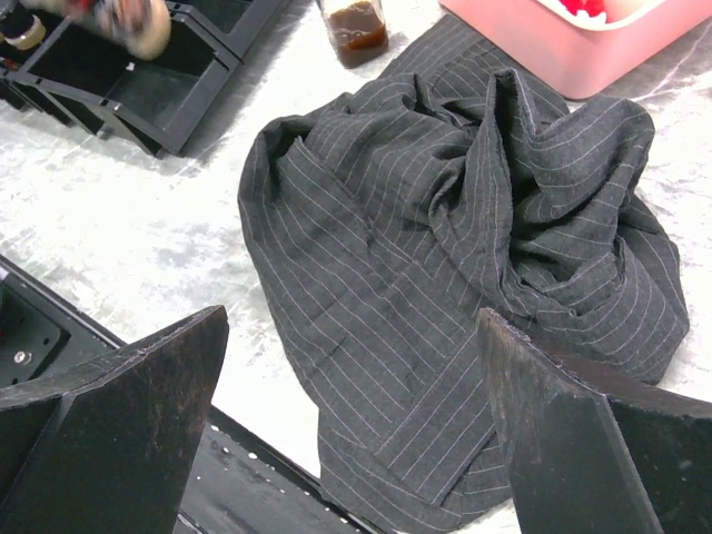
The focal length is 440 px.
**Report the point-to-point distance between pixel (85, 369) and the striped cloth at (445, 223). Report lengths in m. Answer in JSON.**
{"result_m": 0.247}

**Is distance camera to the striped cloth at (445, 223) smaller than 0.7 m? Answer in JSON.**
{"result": true}

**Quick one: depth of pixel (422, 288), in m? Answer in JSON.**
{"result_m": 0.307}

